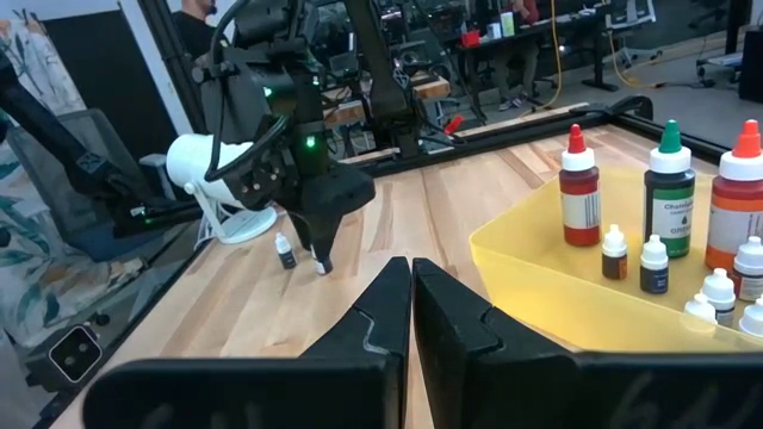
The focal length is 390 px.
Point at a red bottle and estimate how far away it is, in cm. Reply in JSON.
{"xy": [578, 174], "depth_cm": 35.7}
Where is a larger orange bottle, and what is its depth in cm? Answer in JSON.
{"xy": [737, 184], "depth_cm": 27.6}
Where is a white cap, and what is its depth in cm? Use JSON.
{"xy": [656, 250], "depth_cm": 29.5}
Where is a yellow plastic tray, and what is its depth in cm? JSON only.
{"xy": [550, 287], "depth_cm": 27.2}
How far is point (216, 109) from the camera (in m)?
0.337
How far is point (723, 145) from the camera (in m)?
0.476
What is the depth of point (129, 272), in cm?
260.1
